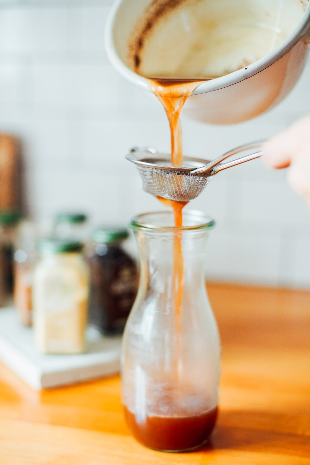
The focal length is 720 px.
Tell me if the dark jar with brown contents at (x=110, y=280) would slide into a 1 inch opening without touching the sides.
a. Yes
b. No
b
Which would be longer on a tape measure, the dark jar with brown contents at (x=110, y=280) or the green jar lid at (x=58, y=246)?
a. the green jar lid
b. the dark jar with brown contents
b
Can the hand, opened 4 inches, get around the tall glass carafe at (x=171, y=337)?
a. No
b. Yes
b
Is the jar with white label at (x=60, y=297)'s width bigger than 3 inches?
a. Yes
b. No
b
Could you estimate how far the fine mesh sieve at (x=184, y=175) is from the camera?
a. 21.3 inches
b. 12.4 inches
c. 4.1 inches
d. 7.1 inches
a
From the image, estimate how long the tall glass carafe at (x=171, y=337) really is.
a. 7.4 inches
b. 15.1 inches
a
